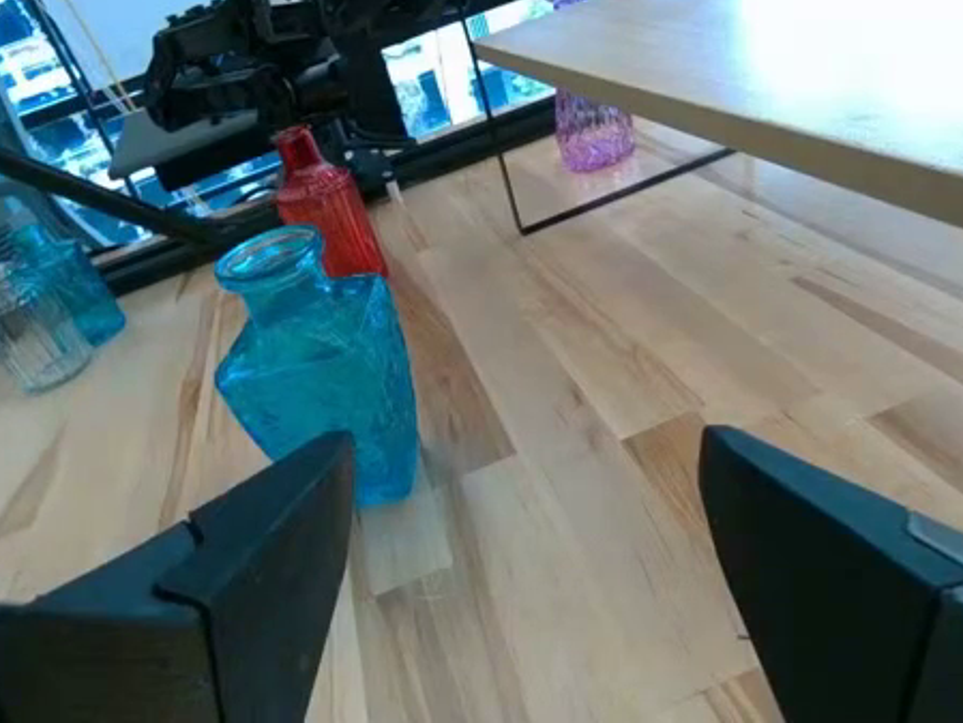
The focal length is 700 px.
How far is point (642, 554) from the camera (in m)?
0.26
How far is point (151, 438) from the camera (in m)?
0.45
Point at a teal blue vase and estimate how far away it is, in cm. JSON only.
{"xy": [314, 378], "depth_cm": 28.3}
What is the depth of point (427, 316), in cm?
47.4
